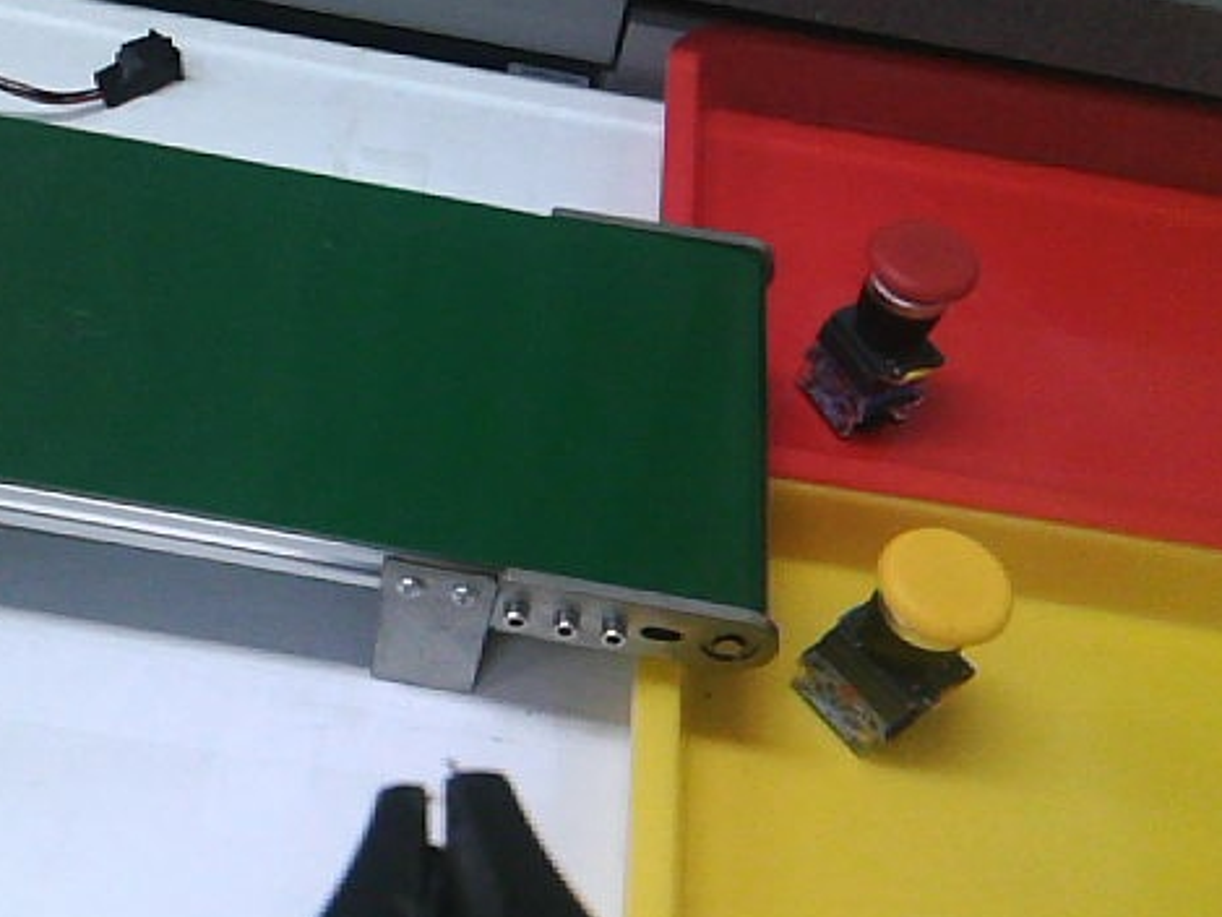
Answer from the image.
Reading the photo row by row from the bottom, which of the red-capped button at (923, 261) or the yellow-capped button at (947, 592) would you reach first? the yellow-capped button
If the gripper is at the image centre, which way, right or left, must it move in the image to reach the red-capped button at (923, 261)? right
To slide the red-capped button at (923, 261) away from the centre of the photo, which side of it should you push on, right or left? left
